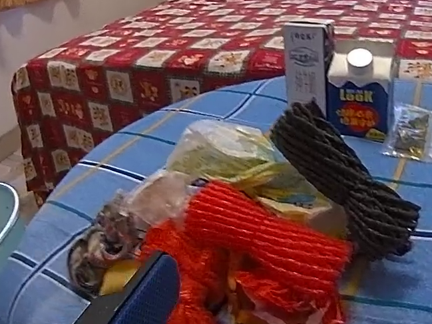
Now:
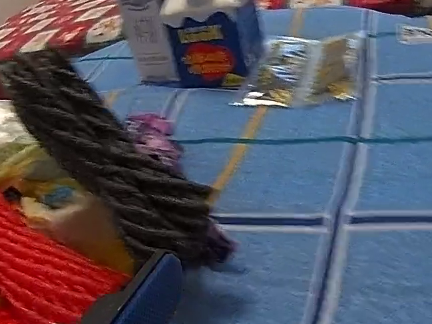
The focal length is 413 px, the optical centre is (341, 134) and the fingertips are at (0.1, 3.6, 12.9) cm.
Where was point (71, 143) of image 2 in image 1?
[335, 167]
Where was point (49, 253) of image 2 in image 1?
[308, 236]
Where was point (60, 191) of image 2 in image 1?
[298, 197]
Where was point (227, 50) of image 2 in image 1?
[374, 111]
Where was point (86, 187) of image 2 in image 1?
[329, 196]
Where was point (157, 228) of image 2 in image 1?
[390, 225]
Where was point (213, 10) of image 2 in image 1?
[371, 80]
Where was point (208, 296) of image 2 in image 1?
[392, 275]
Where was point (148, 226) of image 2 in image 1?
[384, 224]
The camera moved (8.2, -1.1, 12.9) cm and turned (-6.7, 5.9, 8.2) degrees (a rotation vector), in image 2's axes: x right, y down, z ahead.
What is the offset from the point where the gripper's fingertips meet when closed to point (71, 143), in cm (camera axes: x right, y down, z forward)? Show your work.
Match in image 1: (335, 167)
Lens distortion: too large to triangulate
Depth ≈ 15.0 cm
Right of the camera ≈ -11.6 cm
Down from the camera ≈ 0.4 cm
Offset = (right, down, depth) − fingertips = (-11.6, 0.4, 15.0) − (0.1, 3.6, 12.9) = (-11.7, -3.2, 2.1) cm
Would closing now pinch that exact spot? no
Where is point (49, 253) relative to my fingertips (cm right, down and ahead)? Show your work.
Match in image 1: (308, 236)
Lens distortion: too large to triangulate
Depth ≈ 13.5 cm
Right of the camera ≈ -12.2 cm
Down from the camera ≈ 5.0 cm
Offset = (right, down, depth) − fingertips = (-12.2, 5.0, 13.5) − (0.1, 3.6, 12.9) = (-12.3, 1.4, 0.6) cm
Would closing now pinch that exact spot? no
